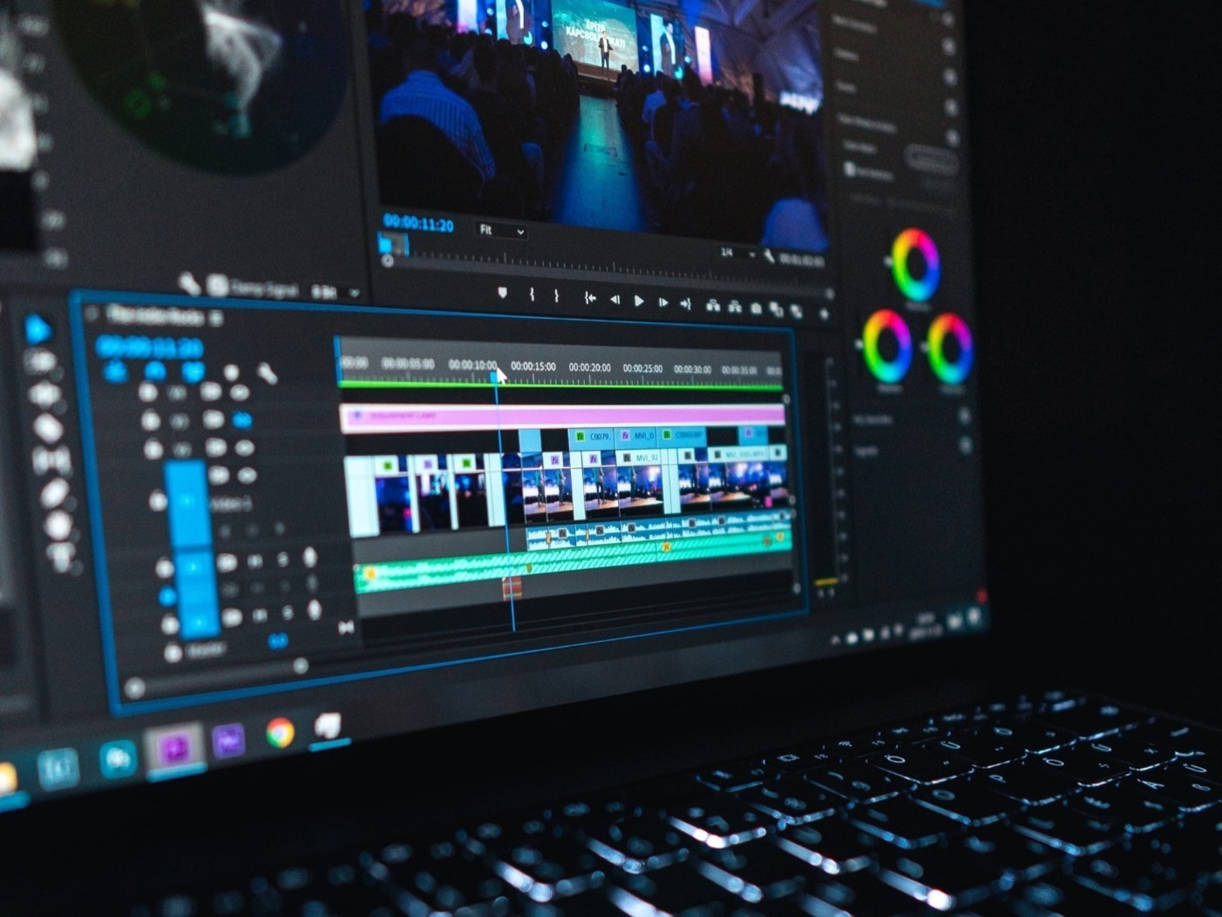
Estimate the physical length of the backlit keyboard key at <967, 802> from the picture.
0.015 meters
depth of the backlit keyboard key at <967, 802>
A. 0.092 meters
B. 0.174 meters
B. 0.174 meters
